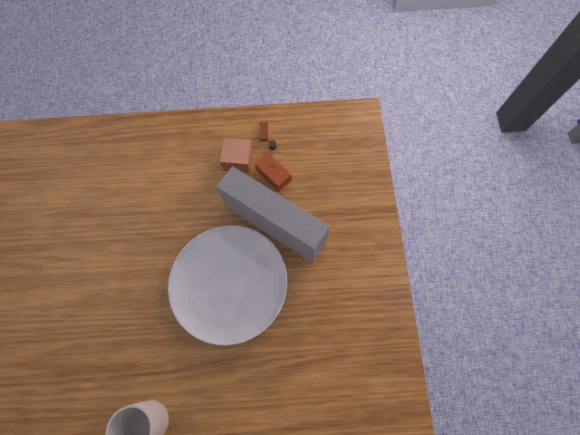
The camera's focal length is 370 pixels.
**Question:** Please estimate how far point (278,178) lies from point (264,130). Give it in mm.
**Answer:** 142

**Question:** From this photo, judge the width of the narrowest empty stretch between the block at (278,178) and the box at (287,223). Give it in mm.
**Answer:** 41

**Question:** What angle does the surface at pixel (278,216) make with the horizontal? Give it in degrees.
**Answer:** 0

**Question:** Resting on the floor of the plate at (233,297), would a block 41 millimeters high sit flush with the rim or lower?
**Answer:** no

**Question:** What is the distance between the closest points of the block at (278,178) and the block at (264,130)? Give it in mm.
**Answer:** 48

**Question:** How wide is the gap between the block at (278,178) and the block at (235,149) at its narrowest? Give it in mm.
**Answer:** 12

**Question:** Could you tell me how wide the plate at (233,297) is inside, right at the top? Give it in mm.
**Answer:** 229

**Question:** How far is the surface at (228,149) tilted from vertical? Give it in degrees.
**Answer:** 90

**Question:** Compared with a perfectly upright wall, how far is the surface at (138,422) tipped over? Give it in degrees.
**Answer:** 90

